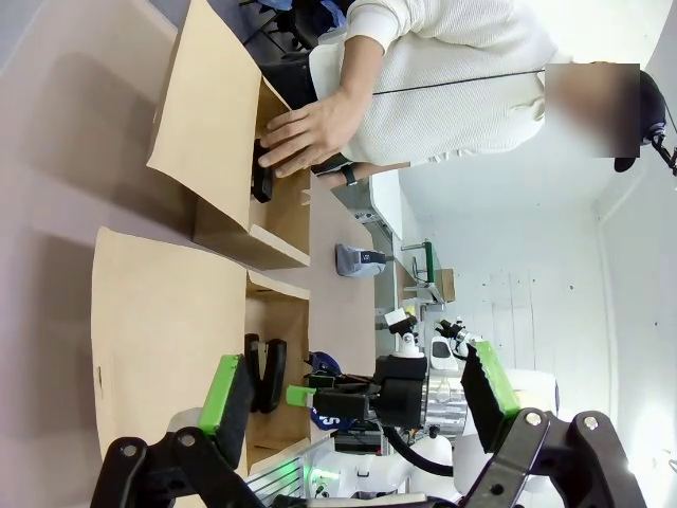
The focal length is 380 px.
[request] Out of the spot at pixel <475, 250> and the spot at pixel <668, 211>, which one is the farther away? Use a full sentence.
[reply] Between the spot at pixel <475, 250> and the spot at pixel <668, 211>, the one lying at greater depth is the spot at pixel <475, 250>.
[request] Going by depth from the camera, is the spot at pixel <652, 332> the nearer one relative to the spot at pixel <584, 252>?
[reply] Yes.
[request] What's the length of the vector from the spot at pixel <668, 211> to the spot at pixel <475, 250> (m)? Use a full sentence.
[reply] The spot at pixel <668, 211> and the spot at pixel <475, 250> are 1.97 m apart.
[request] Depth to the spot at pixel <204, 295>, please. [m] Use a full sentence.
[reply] Looking through the camera, the spot at pixel <204, 295> is about 0.36 m away.
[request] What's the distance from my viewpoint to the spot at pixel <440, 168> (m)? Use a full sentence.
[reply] Looking through the camera, the spot at pixel <440, 168> is about 3.24 m away.
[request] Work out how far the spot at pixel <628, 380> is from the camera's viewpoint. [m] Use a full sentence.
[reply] The spot at pixel <628, 380> appears at a camera distance of 2.52 m.
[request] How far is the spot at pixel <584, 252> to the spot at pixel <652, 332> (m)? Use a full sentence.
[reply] The segment joining the spot at pixel <584, 252> and the spot at pixel <652, 332> has a length of 1.19 m.
